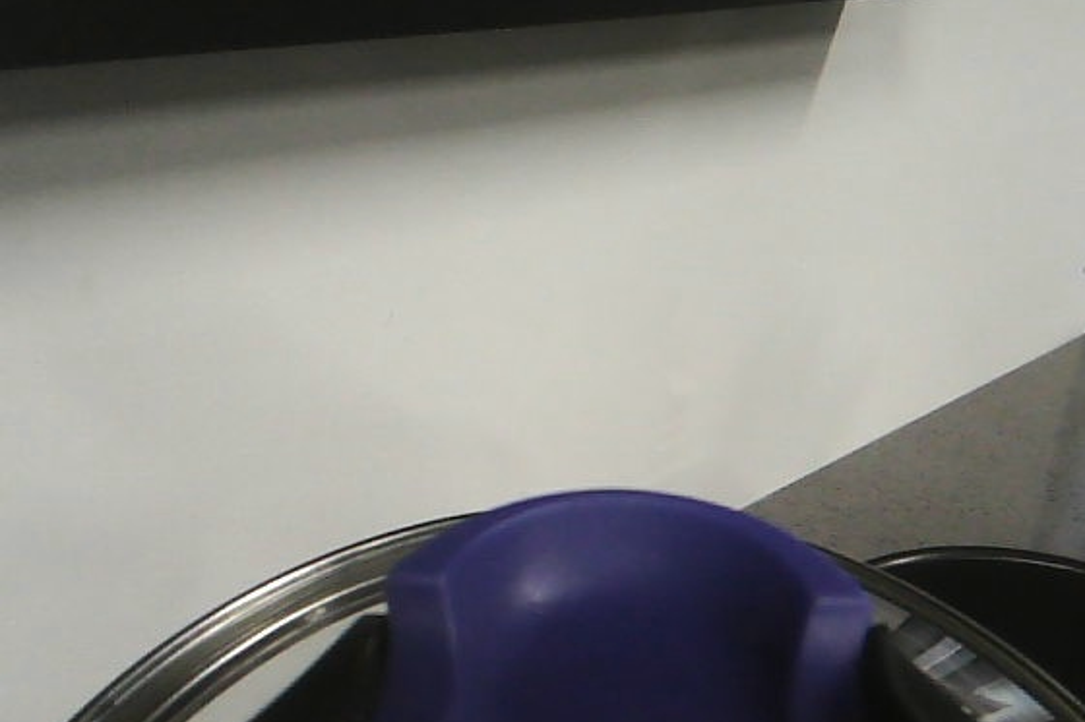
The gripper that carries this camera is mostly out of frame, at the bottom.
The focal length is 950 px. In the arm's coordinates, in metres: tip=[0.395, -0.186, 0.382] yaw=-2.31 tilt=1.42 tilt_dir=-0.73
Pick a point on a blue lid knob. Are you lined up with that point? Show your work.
Blue lid knob: pixel (620, 699)
Going straight down, the gripper lands at: (618, 689)
Error right in the image: about 0.000 m
Error up in the image: about -0.006 m
Image right, in the arm's axes = (cos(yaw), sin(yaw)) = (cos(-2.31), sin(-2.31)) = (-0.674, -0.739)
Image up, in the arm's axes = (-sin(yaw), cos(yaw)) = (0.739, -0.674)
Move = error right * image right + error up * image up = 0.000 * (-0.674, -0.739) + (-0.006) * (0.739, -0.674) = (-0.004, 0.004) m
Target = tip + move = (0.395, -0.186) + (-0.004, 0.004) = (0.391, -0.182) m
Length of the move = sqrt((-0.004)^2 + 0.004^2) = 0.006 m
Lined up (within 0.02 m)? 0.006 < 0.02, so yes
